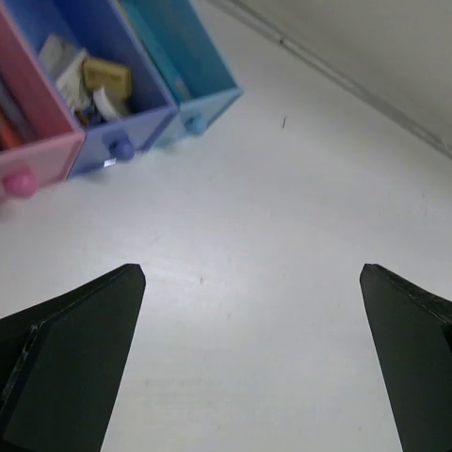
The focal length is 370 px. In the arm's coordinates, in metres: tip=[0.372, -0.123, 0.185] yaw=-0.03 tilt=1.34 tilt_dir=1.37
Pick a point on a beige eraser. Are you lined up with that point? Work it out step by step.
Beige eraser: at (100, 72)
Where the gripper would land if it went straight down: (124, 324)
Error right in the image ≈ -0.057 m
Error up in the image ≈ 0.181 m
Image right, in the arm's axes = (cos(yaw), sin(yaw)) = (cos(-0.03), sin(-0.03)) = (1.000, -0.030)
Image up, in the arm's axes = (-sin(yaw), cos(yaw)) = (0.030, 1.000)
Move = error right * image right + error up * image up = -0.057 * (1.000, -0.030) + 0.181 * (0.030, 1.000) = (-0.052, 0.183) m
Target = tip + move = (0.372, -0.123) + (-0.052, 0.183) = (0.320, 0.060) m
Length of the move = sqrt((-0.052)^2 + 0.183^2) = 0.190 m
Lined up (within 0.02 m)? 0.190 >= 0.02, so no
